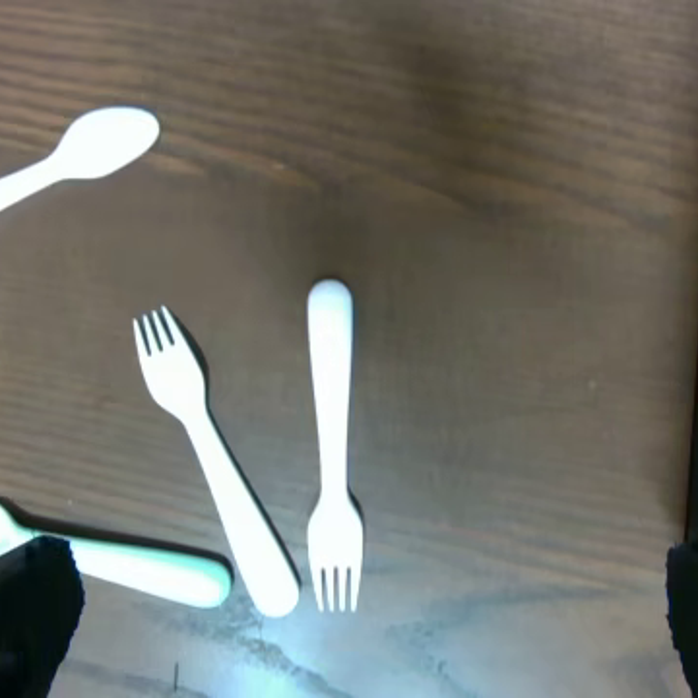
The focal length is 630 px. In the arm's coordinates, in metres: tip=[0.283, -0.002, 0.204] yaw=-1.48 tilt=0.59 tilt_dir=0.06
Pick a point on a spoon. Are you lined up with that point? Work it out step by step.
Spoon: pixel (111, 134)
Where the gripper would land: (350, 476)
Offset right in the picture ≈ -0.126 m
Offset up in the picture ≈ 0.171 m
Picture right, in the arm's axes = (cos(yaw), sin(yaw)) = (cos(-1.48), sin(-1.48)) = (0.091, -0.996)
Picture up, in the arm's axes = (-sin(yaw), cos(yaw)) = (0.996, 0.091)
Move = offset right × picture right + offset up × picture up = -0.126 × (0.091, -0.996) + 0.171 × (0.996, 0.091) = (0.159, 0.141) m
New position = tip + move = (0.283, -0.002) + (0.159, 0.141) = (0.442, 0.139) m
Length of the move = √(0.159² + 0.141²) = 0.213 m
Lined up (within 0.02 m)? 0.213 ≥ 0.02, so no
